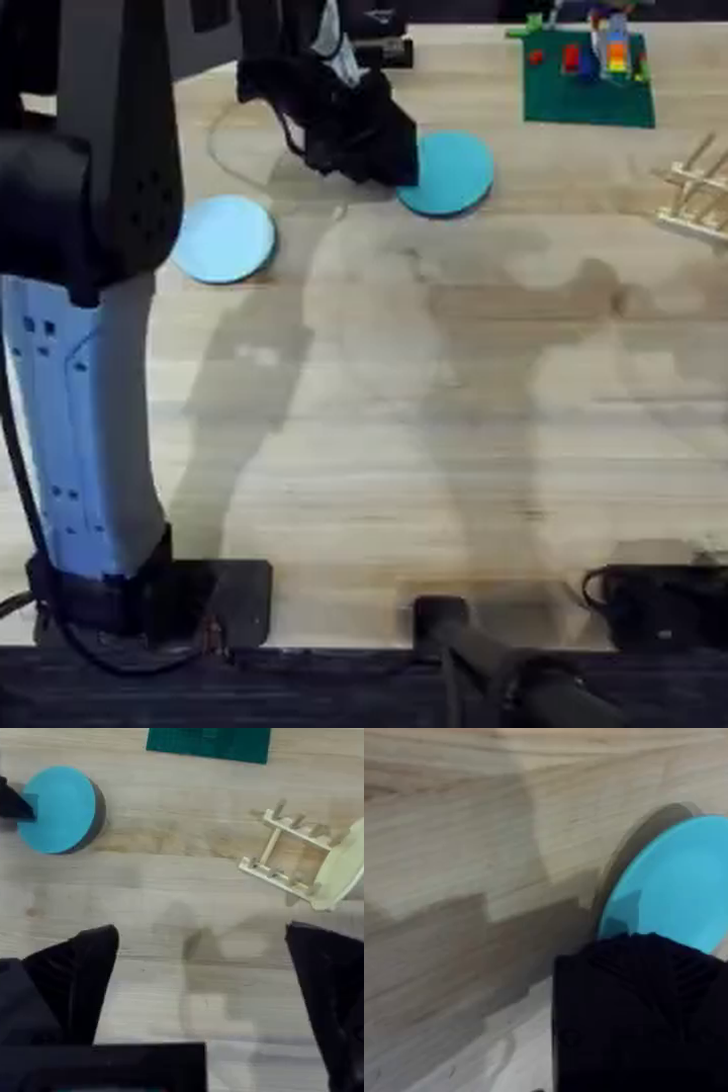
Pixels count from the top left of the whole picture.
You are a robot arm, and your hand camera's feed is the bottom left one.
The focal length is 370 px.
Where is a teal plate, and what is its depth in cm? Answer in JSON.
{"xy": [61, 810], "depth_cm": 46.7}
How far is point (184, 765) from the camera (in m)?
0.49
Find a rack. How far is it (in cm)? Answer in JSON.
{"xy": [286, 855], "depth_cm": 46.8}
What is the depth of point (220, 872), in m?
0.47
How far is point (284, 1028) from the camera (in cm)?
44.6
